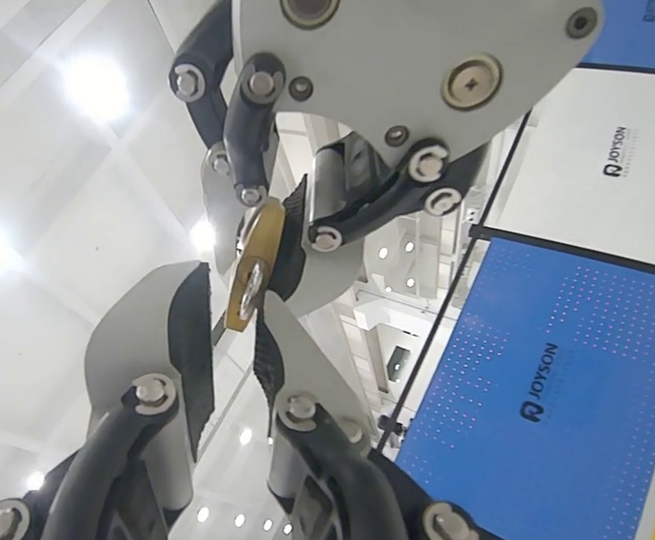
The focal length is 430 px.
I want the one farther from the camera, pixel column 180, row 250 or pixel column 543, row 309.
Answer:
pixel column 180, row 250
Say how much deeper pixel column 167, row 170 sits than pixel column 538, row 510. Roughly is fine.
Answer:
22ft
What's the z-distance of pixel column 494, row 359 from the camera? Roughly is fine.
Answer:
7ft
